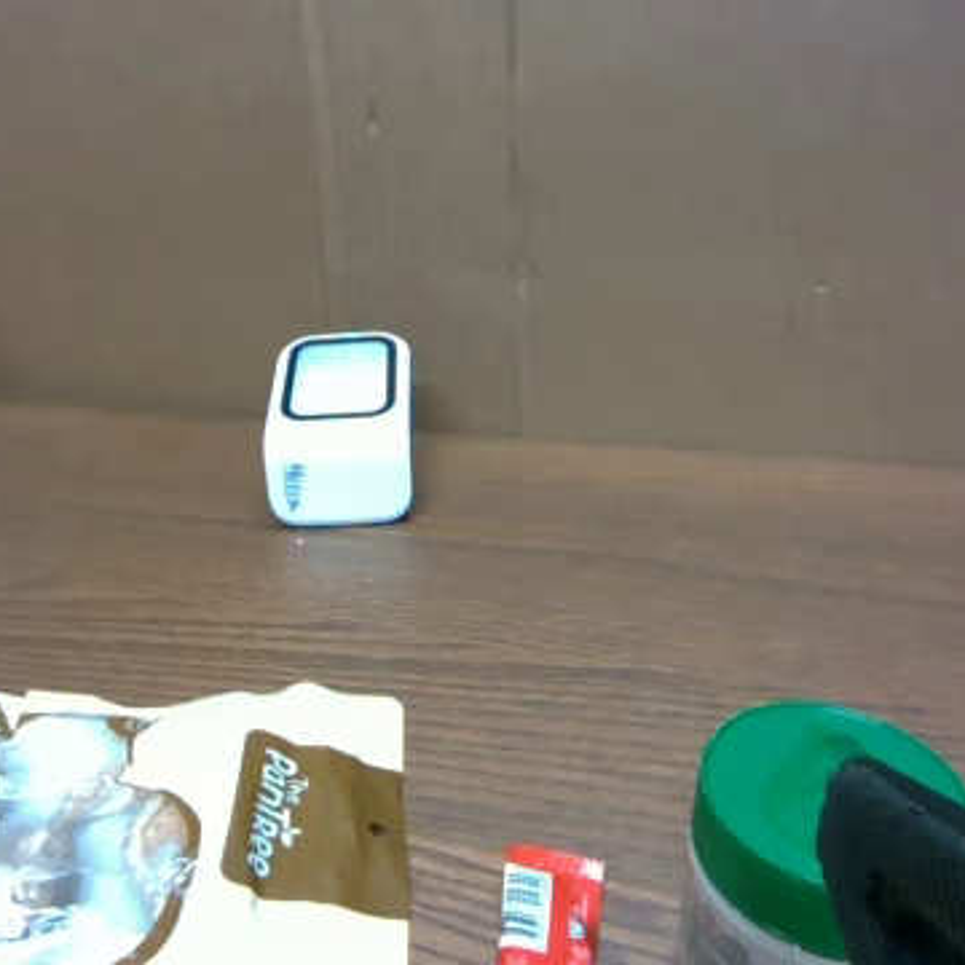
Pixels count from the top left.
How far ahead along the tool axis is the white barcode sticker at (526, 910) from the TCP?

Something like 125 millimetres.

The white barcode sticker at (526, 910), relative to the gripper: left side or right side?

That's right.

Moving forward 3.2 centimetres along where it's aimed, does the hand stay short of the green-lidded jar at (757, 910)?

Yes.

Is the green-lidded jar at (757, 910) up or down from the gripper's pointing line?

For pointing at the green-lidded jar at (757, 910), the required vertical shift in the gripper's frame is down.

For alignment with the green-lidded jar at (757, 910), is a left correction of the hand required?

No.

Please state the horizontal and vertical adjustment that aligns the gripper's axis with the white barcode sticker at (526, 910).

The gripper should go 38 millimetres to the right and 172 millimetres down.

